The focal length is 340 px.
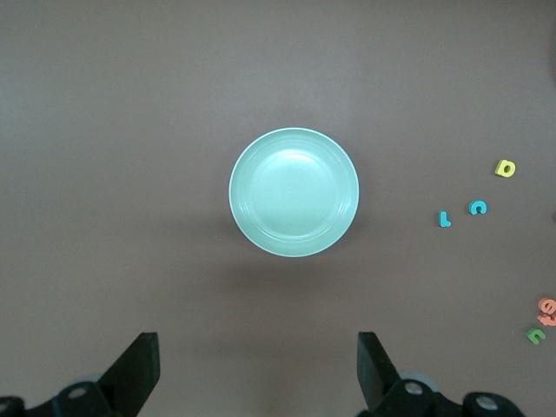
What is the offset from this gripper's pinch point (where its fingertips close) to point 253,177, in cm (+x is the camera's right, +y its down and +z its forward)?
(-3.2, -11.6, 36.1)

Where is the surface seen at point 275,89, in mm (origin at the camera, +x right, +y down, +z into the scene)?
(-7, -188, 512)

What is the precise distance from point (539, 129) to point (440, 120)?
0.154 meters

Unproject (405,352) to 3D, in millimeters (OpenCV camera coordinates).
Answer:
(215, 242, 578)

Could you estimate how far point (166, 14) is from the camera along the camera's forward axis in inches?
19.55

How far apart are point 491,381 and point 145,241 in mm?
643

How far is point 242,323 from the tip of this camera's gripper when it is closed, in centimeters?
43.2

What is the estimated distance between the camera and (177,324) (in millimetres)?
575

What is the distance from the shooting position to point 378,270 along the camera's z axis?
21.87 inches

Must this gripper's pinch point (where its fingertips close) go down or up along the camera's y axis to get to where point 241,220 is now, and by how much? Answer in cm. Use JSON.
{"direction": "up", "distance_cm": 5.0}

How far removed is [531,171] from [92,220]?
70.9cm

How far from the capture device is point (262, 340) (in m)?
0.578

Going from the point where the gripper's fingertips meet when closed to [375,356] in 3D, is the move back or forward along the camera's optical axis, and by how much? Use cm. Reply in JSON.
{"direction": "back", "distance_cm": 3.9}

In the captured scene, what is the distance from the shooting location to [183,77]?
20.11 inches

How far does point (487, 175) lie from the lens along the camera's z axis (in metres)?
0.529

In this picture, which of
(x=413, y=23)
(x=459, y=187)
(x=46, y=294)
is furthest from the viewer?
(x=46, y=294)

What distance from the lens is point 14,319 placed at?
22.71 inches

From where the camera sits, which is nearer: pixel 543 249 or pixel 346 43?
pixel 346 43

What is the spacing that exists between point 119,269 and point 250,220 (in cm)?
24.0

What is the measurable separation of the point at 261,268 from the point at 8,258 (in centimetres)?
42.6

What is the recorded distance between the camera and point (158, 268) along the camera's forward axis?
559mm

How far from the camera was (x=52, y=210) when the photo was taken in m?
0.546

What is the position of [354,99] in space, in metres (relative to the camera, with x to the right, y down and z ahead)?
(0.113, -0.172, 0.513)

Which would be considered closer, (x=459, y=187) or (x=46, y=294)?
(x=459, y=187)

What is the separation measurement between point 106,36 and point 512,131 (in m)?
0.637

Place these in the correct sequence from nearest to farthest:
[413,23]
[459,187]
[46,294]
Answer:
[413,23], [459,187], [46,294]
